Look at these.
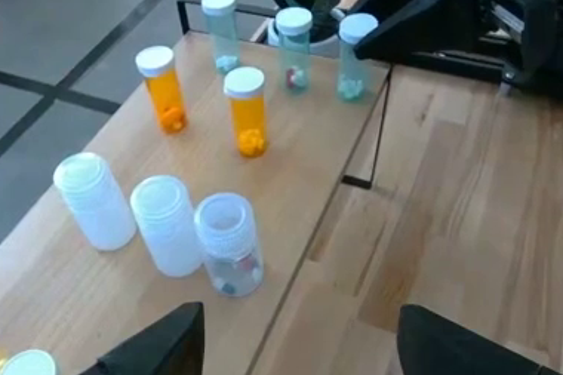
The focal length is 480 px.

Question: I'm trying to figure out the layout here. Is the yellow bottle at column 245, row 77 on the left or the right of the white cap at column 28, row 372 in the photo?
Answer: right

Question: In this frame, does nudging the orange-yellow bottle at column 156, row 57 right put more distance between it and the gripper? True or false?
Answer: false

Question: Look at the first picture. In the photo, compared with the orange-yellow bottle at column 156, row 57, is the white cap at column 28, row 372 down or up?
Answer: down

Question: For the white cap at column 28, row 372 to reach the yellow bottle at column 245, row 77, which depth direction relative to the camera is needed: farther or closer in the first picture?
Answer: farther

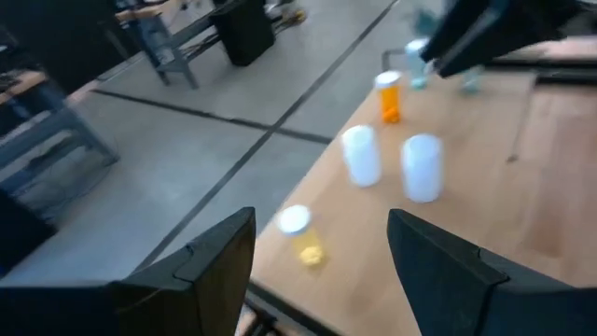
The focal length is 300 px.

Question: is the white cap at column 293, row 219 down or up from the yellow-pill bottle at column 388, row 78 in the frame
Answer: down

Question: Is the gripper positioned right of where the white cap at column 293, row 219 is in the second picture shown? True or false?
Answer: true

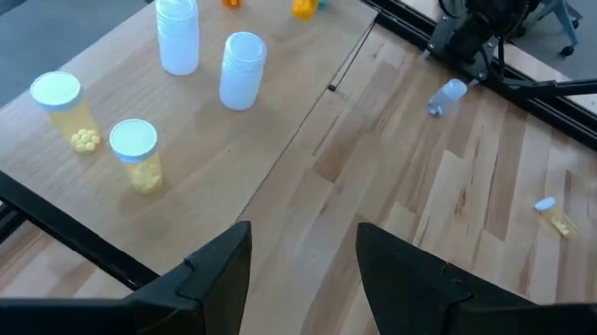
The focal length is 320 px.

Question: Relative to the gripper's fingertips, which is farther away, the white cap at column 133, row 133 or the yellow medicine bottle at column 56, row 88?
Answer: the yellow medicine bottle

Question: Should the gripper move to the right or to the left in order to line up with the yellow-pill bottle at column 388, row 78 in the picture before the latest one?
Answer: right

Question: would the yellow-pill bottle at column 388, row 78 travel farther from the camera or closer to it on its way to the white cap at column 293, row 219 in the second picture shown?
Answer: closer

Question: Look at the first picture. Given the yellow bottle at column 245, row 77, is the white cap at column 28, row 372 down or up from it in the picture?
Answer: down

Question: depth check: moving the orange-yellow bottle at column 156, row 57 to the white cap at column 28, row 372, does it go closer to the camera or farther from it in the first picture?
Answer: closer

